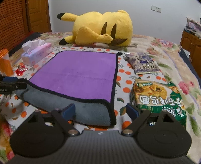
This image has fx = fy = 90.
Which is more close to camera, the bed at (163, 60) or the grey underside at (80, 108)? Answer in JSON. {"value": "grey underside"}
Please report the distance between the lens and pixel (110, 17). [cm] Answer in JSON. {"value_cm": 44.9}
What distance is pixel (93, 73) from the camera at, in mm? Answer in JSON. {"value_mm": 293}
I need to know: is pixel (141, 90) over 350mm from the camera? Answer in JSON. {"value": false}
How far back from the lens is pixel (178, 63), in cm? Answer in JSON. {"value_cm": 43.0}
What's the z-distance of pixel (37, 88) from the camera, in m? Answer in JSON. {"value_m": 0.215}
